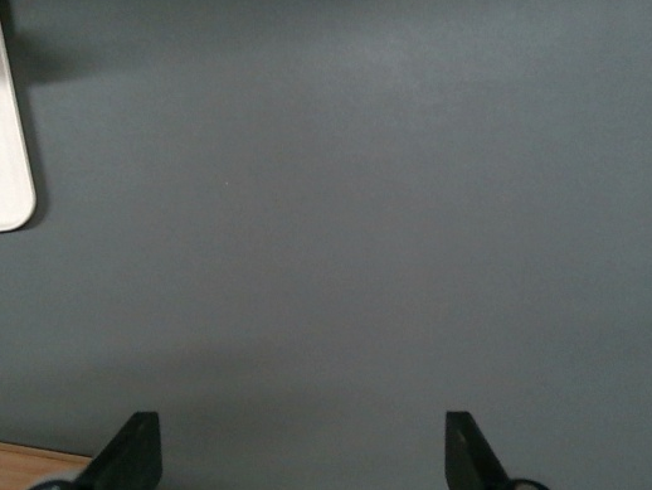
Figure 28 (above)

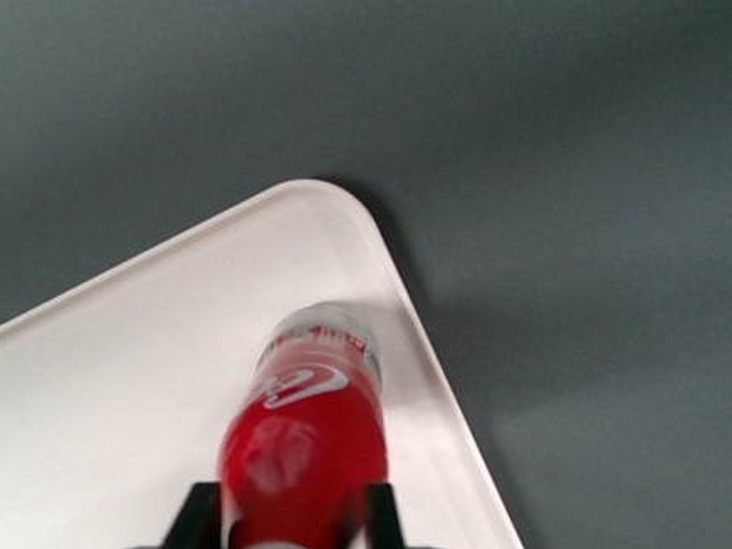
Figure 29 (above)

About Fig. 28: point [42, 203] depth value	20 in.
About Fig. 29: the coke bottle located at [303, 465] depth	6 in.
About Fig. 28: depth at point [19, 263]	20 in.
